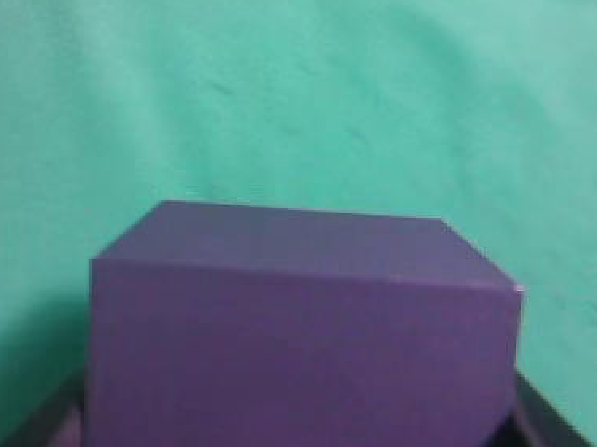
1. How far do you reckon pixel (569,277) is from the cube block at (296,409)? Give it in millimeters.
Roughly 156 mm
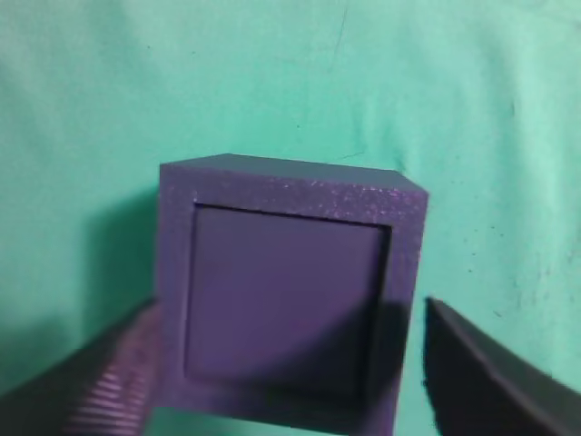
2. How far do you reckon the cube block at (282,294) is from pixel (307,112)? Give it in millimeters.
Roughly 99 mm
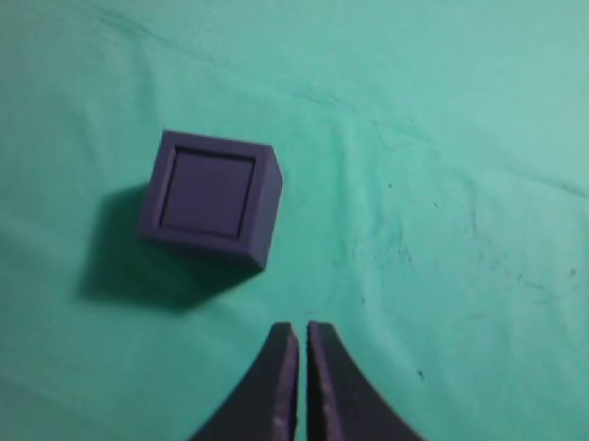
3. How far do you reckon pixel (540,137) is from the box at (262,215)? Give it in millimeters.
Roughly 248 mm
